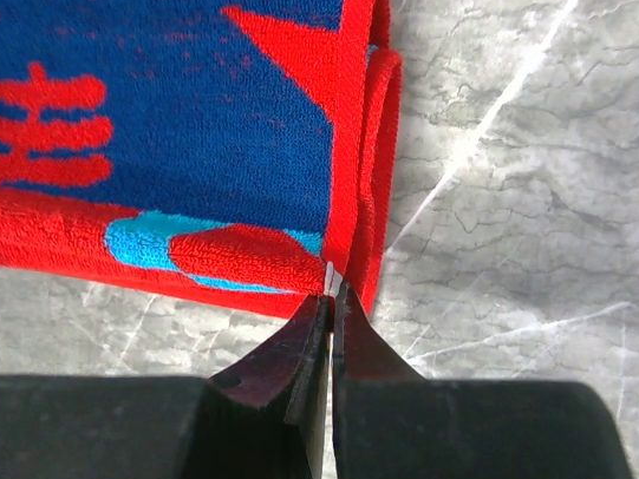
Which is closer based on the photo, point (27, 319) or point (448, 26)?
point (448, 26)

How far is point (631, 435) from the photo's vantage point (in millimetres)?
185

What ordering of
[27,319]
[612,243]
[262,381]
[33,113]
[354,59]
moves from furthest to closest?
[27,319] > [33,113] > [612,243] > [354,59] > [262,381]

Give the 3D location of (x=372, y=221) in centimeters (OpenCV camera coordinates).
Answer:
(1.8, -0.6, 15.5)

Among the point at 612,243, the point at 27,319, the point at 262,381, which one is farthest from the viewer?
the point at 27,319

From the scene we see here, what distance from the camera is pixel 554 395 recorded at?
0.104 ft

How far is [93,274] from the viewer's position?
0.171 metres

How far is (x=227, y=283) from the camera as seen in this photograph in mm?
157

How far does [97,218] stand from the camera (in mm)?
167

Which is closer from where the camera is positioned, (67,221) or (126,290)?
(67,221)

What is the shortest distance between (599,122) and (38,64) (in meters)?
0.201

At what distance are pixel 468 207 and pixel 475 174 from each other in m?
0.013

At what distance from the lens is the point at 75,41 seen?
0.564 ft

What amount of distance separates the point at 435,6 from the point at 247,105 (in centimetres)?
7.0

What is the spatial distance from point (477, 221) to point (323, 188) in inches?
2.39

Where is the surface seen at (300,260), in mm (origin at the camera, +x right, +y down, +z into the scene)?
(-6, 7, 152)

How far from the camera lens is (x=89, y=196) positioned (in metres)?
0.180

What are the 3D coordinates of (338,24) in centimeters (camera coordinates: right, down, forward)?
(0.6, -6.6, 14.1)

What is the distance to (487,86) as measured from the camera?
15.3 cm

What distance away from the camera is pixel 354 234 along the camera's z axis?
0.509 feet

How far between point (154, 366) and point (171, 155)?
12.3 centimetres

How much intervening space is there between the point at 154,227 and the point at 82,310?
10.5cm
